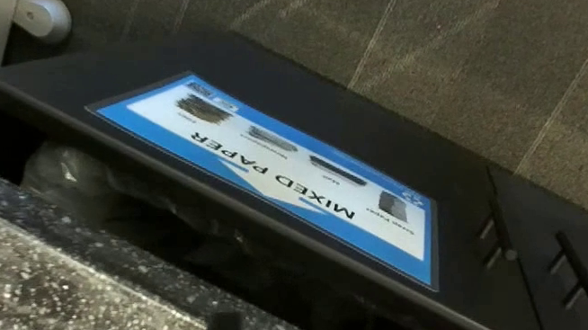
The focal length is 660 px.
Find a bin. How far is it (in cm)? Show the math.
Position in the image: (273, 182)
Edges: (61, 56), (524, 284)
Size in pixels = sqrt((524 - 61)**2 + (284 - 56)**2) = 516 px
Actual size ~ 44.5 cm
Distance from the camera = focal length * actual size / size in pixels = 660 * 44.5 / 516 = 56.9 cm
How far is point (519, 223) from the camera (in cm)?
76.4
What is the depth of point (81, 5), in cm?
111.4
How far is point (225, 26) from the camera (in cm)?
107.6
